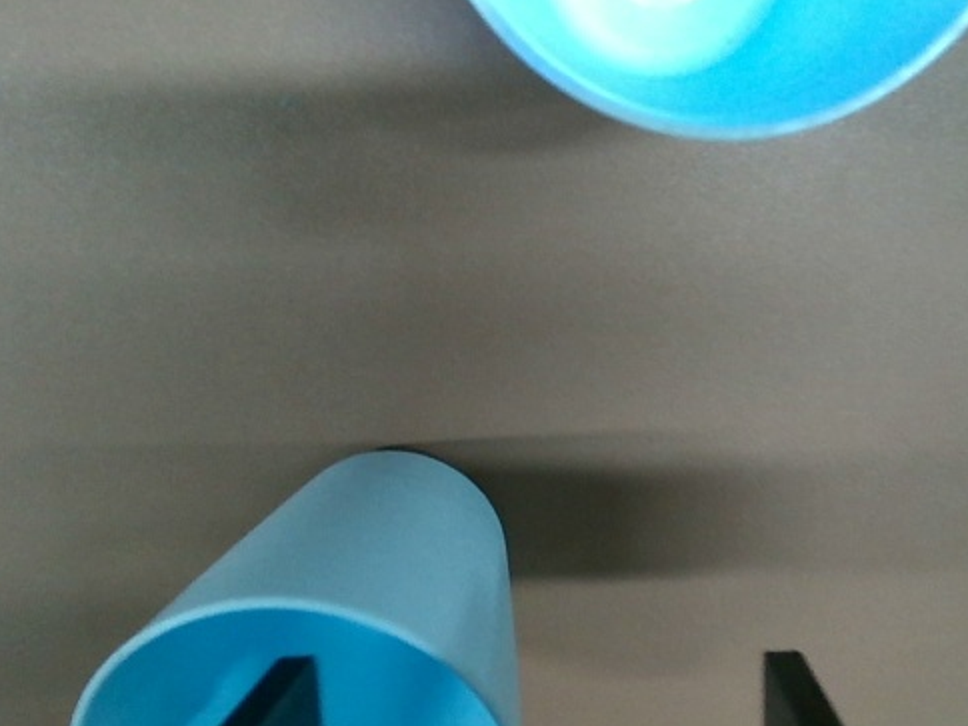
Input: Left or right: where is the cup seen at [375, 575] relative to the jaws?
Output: Left, I think.
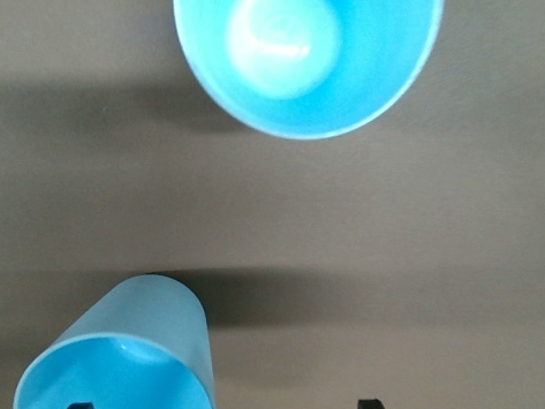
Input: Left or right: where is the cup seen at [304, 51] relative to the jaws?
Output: Right, I think.
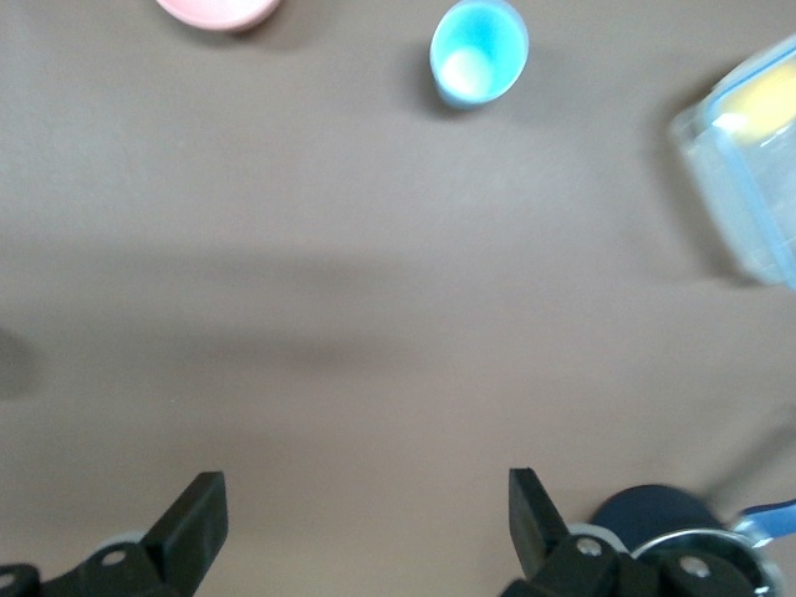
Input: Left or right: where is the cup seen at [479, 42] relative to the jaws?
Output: Right, I think.
